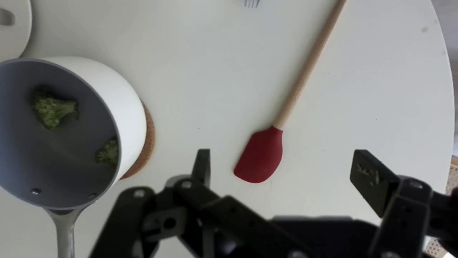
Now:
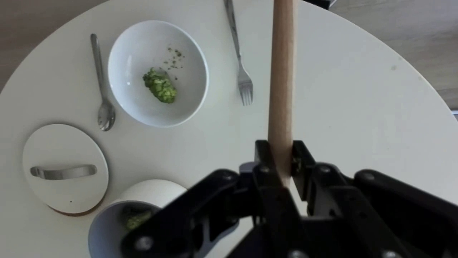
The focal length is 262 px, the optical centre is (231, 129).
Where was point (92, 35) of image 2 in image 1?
out of view
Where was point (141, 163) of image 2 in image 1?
[83, 35]
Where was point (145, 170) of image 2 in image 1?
[86, 47]
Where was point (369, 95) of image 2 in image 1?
[387, 53]
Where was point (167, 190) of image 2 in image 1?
[110, 76]
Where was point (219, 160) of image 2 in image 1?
[189, 68]
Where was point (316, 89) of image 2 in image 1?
[336, 22]
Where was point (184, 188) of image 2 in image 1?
[131, 87]
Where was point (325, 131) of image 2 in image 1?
[324, 78]
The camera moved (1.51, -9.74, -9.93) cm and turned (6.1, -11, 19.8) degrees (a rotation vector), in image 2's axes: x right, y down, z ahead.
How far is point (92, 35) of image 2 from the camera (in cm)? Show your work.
Same point in image 1: out of view, so can't triangulate
Depth by eye ≈ 49.5 cm
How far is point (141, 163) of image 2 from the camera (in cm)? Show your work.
Same point in image 1: (83, 35)
Lens distortion: small
Without the rotation = (83, 35) rotated by (-6.1, 11, -19.8) degrees = (130, 113)
Shift in y = 113 − 163 = -50 px
Pixels from centre = 113 − 129 = -16 px
Depth = (focal length × move down − pixels from centre × move ahead) / shift = (262 × (-9.74) − (-16) × (-9.93)) / (-50) = (-2551.88 − 158.88) / (-50) = -2710.76 / (-50) = 54.2 cm
